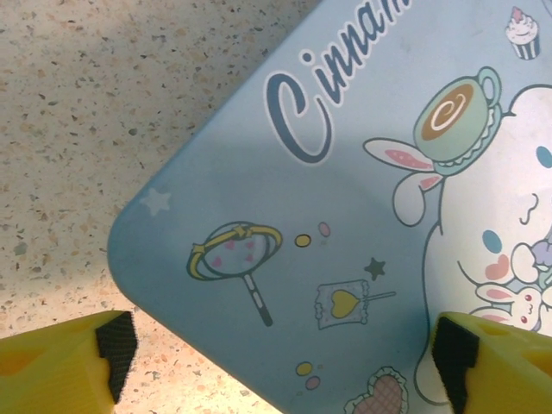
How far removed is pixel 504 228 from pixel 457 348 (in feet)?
0.130

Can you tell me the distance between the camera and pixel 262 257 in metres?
0.076

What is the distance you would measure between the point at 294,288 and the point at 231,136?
0.037 m

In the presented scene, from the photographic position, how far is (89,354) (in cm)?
7.5

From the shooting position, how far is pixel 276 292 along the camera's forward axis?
0.250 ft

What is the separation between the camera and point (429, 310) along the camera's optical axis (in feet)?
0.288

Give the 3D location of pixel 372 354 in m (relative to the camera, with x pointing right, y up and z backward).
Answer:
(0.024, -0.037, -0.083)

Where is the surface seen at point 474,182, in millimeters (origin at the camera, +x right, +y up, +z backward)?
(56, 7, -94)

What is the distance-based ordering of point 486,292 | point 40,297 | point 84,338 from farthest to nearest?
1. point 40,297
2. point 486,292
3. point 84,338

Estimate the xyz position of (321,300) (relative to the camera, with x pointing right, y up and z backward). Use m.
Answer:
(0.011, -0.022, -0.079)

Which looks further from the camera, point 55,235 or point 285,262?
point 55,235

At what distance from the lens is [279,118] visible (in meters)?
0.079

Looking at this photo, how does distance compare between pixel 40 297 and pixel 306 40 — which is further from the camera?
pixel 40 297

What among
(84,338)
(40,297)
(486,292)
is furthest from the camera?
(40,297)

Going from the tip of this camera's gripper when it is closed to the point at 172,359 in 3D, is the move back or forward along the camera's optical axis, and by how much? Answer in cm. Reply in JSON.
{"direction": "forward", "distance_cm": 4.8}

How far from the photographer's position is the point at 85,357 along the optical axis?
74mm

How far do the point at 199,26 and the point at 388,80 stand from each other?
0.341 feet

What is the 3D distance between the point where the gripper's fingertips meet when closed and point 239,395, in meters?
0.076

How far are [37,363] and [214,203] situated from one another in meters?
0.046

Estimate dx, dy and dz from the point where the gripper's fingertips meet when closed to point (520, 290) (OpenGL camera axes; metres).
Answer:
(0.072, 0.009, -0.006)

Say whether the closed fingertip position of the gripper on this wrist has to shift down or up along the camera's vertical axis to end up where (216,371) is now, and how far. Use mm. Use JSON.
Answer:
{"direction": "down", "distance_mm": 38}

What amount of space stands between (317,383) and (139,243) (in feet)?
0.171

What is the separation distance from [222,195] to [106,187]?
0.087 meters

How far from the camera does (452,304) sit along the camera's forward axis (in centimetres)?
9.0

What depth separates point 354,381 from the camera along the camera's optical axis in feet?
0.269

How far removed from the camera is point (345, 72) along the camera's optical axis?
8.5 centimetres
